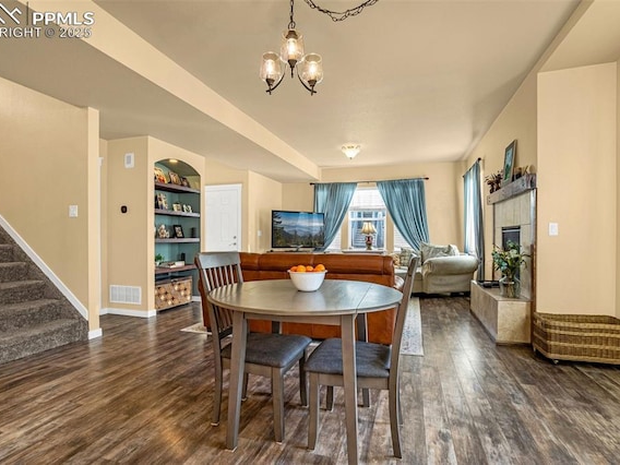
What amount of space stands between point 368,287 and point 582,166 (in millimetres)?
2460

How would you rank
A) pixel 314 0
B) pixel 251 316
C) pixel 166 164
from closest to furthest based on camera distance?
1. pixel 251 316
2. pixel 314 0
3. pixel 166 164

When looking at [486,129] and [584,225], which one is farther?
[486,129]

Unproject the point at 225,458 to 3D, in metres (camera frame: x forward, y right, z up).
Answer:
(1.62, -0.41, -1.09)

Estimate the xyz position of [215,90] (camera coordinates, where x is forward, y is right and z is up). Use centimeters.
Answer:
(363, -102, 153)

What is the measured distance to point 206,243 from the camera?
712 cm

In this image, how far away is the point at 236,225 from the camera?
22.5 feet

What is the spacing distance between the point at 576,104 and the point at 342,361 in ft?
10.5

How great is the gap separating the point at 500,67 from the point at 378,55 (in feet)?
4.01

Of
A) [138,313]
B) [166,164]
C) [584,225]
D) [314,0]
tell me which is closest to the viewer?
[314,0]

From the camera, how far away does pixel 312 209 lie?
26.5ft

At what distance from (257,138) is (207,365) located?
307 centimetres

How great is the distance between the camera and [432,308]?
498cm

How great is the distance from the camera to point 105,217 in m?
4.69

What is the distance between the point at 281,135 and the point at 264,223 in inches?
99.3

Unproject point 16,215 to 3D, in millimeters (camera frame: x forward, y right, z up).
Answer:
(3772, -3292, 190)

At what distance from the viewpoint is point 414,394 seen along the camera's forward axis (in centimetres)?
230

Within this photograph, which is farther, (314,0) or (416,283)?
(416,283)

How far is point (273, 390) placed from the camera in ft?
5.77

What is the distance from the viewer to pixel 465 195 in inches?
258

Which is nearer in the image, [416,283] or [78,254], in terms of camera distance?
[78,254]

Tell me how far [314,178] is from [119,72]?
523 centimetres

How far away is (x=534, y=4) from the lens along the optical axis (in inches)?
91.4
